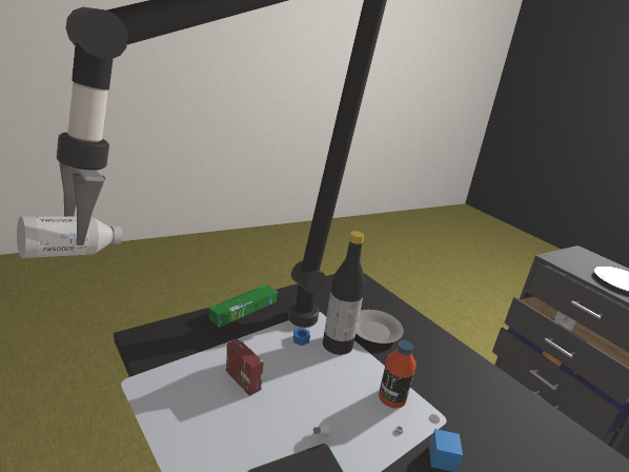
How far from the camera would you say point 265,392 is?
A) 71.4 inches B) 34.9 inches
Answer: B
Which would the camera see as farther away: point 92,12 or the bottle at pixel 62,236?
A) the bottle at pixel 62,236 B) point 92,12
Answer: A
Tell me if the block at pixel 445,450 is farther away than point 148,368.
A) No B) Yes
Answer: A
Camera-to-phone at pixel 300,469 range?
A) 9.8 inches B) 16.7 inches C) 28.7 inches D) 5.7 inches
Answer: C
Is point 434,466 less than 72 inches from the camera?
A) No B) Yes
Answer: B
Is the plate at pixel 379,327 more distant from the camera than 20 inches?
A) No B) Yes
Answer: B
